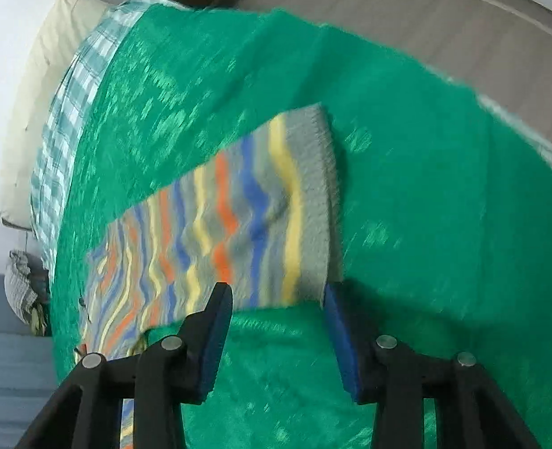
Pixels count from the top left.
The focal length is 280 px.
Q1. What's the camera's distance to the spot at (212,37)? Tell me briefly.
A1. Roughly 25.3 cm.

Q2. Does the spot at (91,331) lie farther from the camera than the spot at (350,164)? (yes/no)
A2. yes

Q3. If I'm looking through this camera, how far away is the spot at (308,177)? Answer in a sentence.
A3. The depth is 14.6 cm.

